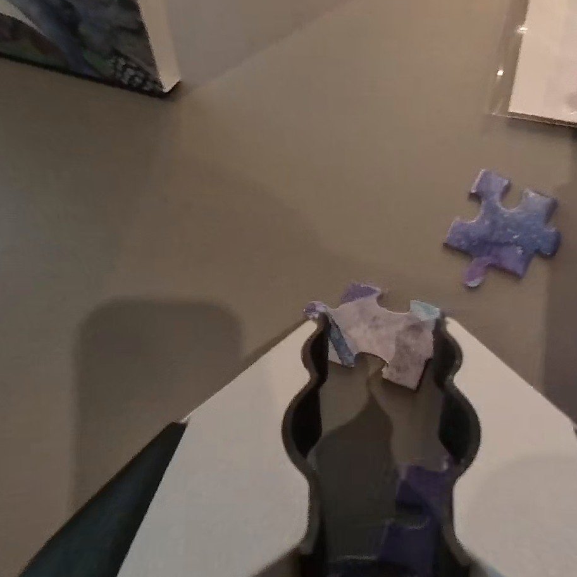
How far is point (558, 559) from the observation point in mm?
59

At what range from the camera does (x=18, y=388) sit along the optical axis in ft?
0.557

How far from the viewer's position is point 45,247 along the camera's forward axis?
18.9cm

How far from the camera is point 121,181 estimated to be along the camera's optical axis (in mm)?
194

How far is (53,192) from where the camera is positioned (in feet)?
0.647

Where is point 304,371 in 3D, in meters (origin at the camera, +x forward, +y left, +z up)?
(0.107, -0.004, -0.018)

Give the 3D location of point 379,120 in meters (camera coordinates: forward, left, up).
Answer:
(0.185, -0.034, 0.056)

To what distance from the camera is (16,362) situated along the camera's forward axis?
174 mm

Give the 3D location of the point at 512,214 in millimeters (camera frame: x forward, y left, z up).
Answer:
(159, -73, 23)

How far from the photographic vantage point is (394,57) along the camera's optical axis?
0.637 ft

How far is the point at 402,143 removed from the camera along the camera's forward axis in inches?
7.05

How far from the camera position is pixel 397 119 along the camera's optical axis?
0.183 meters
